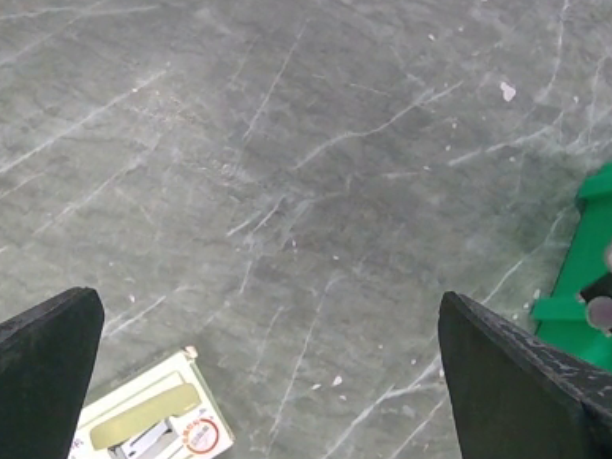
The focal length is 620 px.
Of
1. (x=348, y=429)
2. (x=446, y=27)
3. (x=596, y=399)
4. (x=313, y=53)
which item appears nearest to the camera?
(x=596, y=399)

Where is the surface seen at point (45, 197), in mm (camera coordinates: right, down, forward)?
(-142, -18, 334)

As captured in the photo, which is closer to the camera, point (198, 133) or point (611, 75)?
point (198, 133)

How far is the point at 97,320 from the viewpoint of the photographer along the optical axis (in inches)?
6.06

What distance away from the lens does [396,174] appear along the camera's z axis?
38.9 cm

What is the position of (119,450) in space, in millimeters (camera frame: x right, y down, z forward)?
(-90, 106, 294)

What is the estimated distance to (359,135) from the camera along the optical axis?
386 millimetres

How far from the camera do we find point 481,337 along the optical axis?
12.7 cm

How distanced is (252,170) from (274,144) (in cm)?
2.1

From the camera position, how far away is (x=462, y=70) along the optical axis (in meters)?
0.411

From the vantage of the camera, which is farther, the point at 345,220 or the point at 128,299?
the point at 345,220

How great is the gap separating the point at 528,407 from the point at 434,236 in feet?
0.954

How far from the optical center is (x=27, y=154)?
13.18 inches

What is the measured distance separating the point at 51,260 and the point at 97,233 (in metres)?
0.028

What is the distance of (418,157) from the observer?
0.394 m

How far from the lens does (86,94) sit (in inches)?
13.67

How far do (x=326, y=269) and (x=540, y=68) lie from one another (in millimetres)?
208

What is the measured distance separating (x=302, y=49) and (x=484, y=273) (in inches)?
7.12

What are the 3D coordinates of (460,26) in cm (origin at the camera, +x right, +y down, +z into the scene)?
(10.4, -13.6, 41.6)

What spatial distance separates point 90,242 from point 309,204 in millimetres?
127

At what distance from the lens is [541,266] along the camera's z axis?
40.7cm

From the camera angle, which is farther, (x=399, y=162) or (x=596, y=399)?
(x=399, y=162)

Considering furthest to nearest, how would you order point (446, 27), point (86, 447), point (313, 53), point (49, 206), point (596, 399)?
point (446, 27) > point (313, 53) > point (49, 206) > point (86, 447) > point (596, 399)
